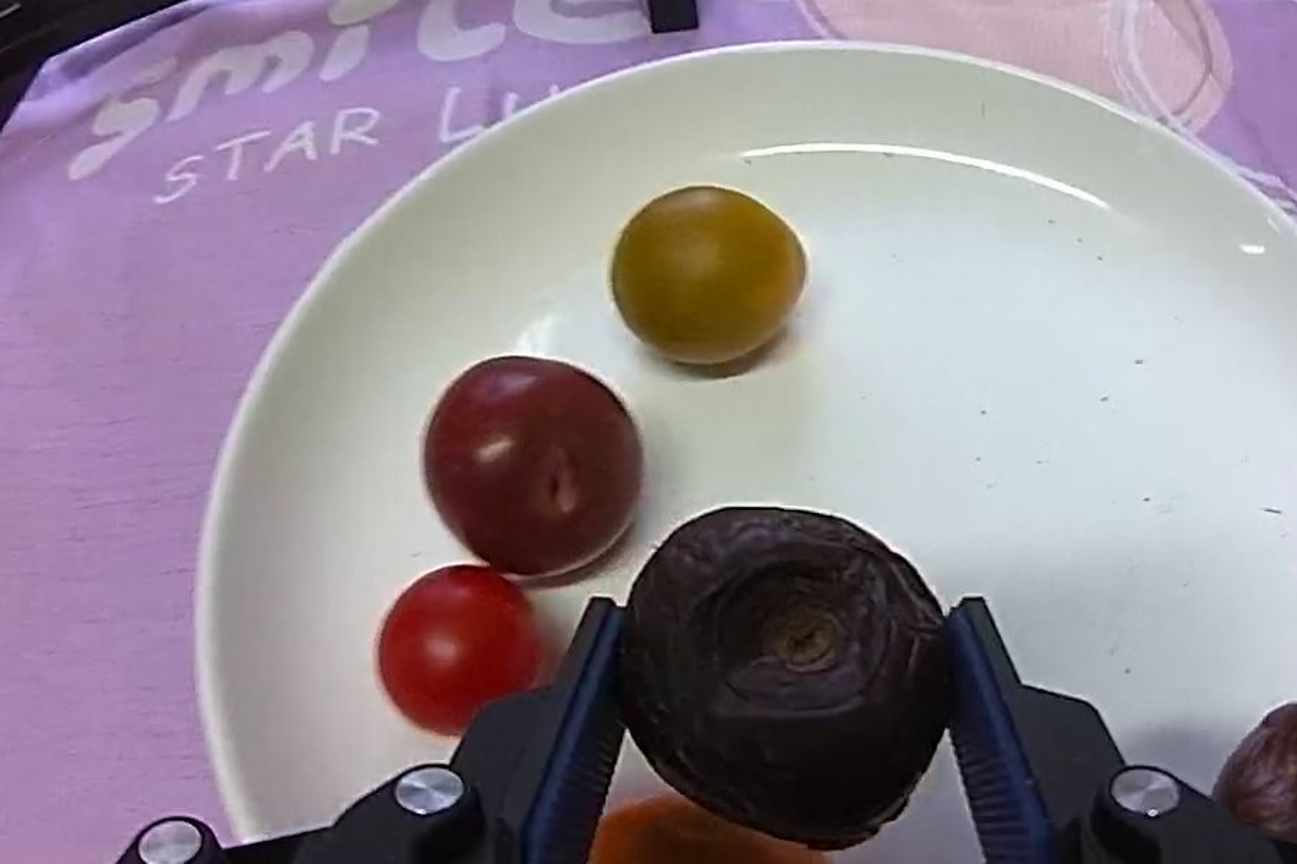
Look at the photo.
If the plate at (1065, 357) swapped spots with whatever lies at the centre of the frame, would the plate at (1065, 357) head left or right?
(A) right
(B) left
(B) left
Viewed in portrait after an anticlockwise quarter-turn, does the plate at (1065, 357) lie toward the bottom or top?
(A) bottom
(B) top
(B) top
